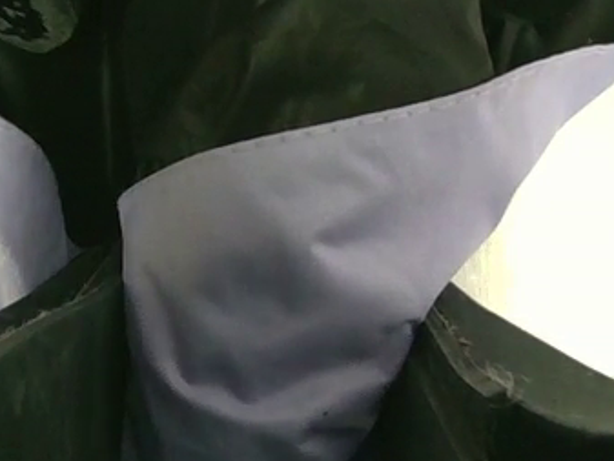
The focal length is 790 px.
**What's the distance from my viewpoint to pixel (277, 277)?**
Approximately 4.1 in.

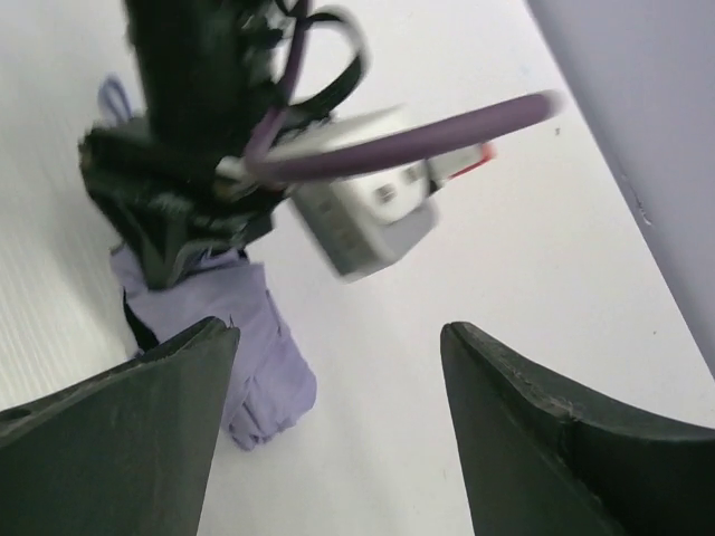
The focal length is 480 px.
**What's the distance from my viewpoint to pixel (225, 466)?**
Approximately 11.5 in.

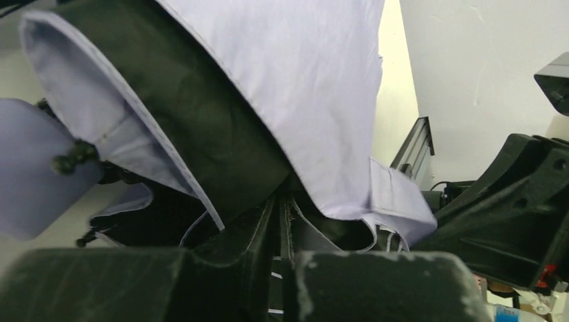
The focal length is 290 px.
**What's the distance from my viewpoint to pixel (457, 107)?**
Approximately 23.9 in.

